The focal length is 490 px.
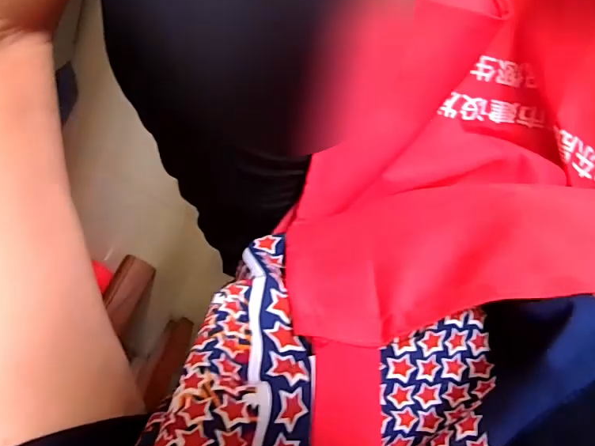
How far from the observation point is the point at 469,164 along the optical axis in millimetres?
303

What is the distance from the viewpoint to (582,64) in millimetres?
293

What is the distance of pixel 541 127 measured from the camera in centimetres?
34.9

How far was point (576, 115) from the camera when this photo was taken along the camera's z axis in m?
0.302

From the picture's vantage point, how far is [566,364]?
121 mm

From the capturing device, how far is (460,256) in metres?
0.184

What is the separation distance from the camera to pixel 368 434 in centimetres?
14.7

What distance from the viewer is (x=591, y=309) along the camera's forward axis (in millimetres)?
131

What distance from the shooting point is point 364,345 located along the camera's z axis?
0.169 metres
